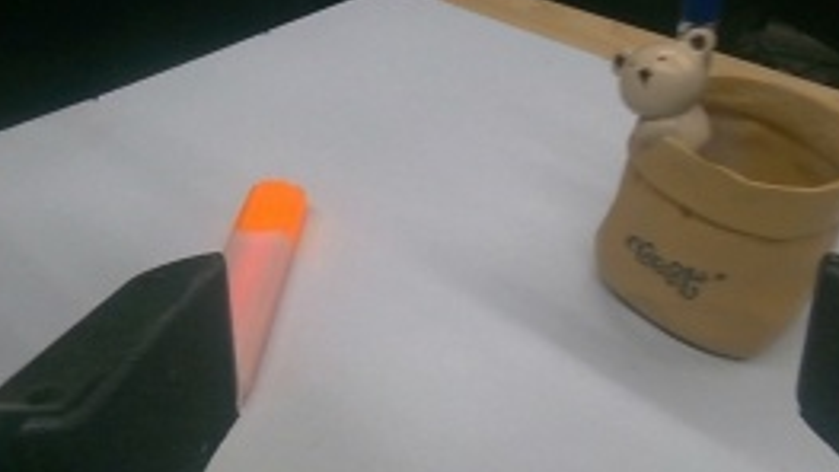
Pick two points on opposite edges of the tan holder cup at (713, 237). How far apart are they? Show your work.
True span ≈ 9.7 cm
Endpoints: (666, 327), (791, 93)
Apparent span = √((791 − 666)² + (327 − 93)²) = 265 px
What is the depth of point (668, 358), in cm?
25.5
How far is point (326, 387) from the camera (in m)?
0.245
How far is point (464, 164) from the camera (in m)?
0.355
